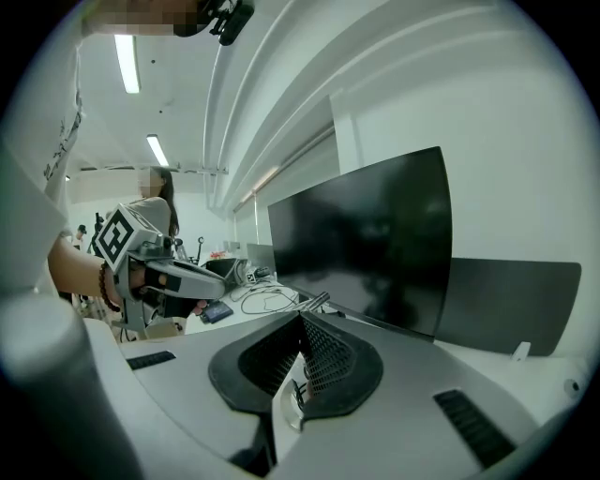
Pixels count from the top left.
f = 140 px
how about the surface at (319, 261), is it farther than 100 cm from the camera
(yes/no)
no
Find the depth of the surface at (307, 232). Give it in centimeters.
Approximately 43.1 cm.
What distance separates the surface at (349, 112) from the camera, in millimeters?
Somewhere near 479 mm.
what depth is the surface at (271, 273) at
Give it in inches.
Somewhere near 40.0 in.
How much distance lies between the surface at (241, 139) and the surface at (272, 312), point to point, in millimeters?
Straight line: 1793 mm.
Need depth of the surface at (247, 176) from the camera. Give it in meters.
About 1.643 m from the camera.
